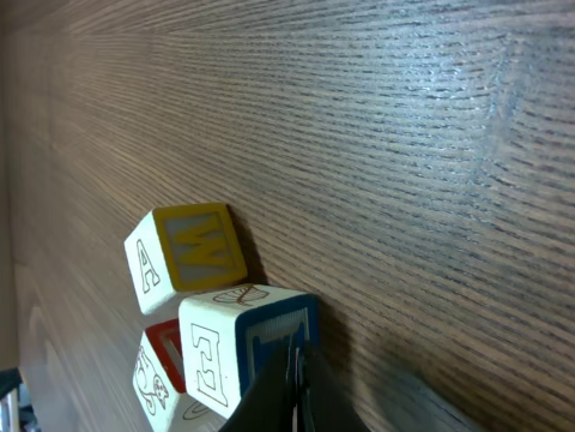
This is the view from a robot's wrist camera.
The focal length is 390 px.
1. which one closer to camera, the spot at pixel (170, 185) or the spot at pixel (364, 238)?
the spot at pixel (364, 238)
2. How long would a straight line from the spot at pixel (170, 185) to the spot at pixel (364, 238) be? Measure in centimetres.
~11.0 centimeters
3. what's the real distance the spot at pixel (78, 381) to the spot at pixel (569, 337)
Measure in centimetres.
~38.1 centimeters
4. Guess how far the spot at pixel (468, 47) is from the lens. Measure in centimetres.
~7.9 centimeters
